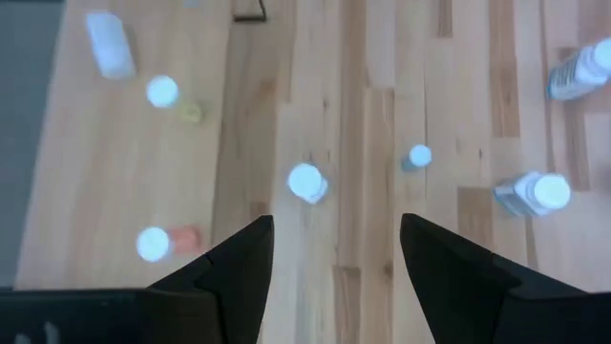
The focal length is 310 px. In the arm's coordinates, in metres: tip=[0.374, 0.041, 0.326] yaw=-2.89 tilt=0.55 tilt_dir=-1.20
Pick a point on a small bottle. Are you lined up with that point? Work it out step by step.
Small bottle: at (308, 184)
Going straight down, the gripper lands at: (334, 235)
Error right in the image ≈ -0.029 m
Error up in the image ≈ 0.057 m
Image right, in the arm's axes = (cos(yaw), sin(yaw)) = (cos(-2.89), sin(-2.89)) = (-0.969, -0.249)
Image up, in the arm's axes = (-sin(yaw), cos(yaw)) = (0.249, -0.969)
Move = error right × image right + error up × image up = -0.029 × (-0.969, -0.249) + 0.057 × (0.249, -0.969) = (0.042, -0.048) m
Goal = tip + move = (0.374, 0.041) + (0.042, -0.048) = (0.416, -0.007) m
Distance to move = √(0.042² + (-0.048)²) = 0.064 m
Lined up (within 0.02 m)? 0.064 ≥ 0.02, so no
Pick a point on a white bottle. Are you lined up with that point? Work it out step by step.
White bottle: at (579, 75)
Going straight down, the gripper lands at: (334, 235)
Error right in the image ≈ 0.309 m
Error up in the image ≈ 0.191 m
Image right, in the arm's axes = (cos(yaw), sin(yaw)) = (cos(-2.89), sin(-2.89)) = (-0.969, -0.249)
Image up, in the arm's axes = (-sin(yaw), cos(yaw)) = (0.249, -0.969)
Move = error right × image right + error up × image up = 0.309 × (-0.969, -0.249) + 0.191 × (0.249, -0.969) = (-0.252, -0.262) m
Goal = tip + move = (0.374, 0.041) + (-0.252, -0.262) = (0.122, -0.221) m
Distance to move = √((-0.252)² + (-0.262)²) = 0.364 m
Lined up (within 0.02 m)? 0.364 ≥ 0.02, so no
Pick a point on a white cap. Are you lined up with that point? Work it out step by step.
White cap: at (162, 87)
Going straight down, the gripper lands at: (334, 235)
Error right in the image ≈ -0.142 m
Error up in the image ≈ 0.122 m
Image right, in the arm's axes = (cos(yaw), sin(yaw)) = (cos(-2.89), sin(-2.89)) = (-0.969, -0.249)
Image up, in the arm's axes = (-sin(yaw), cos(yaw)) = (0.249, -0.969)
Move = error right × image right + error up × image up = -0.142 × (-0.969, -0.249) + 0.122 × (0.249, -0.969) = (0.168, -0.083) m
Goal = tip + move = (0.374, 0.041) + (0.168, -0.083) = (0.542, -0.042) m
Distance to move = √(0.168² + (-0.083)²) = 0.187 m
Lined up (within 0.02 m)? 0.187 ≥ 0.02, so no
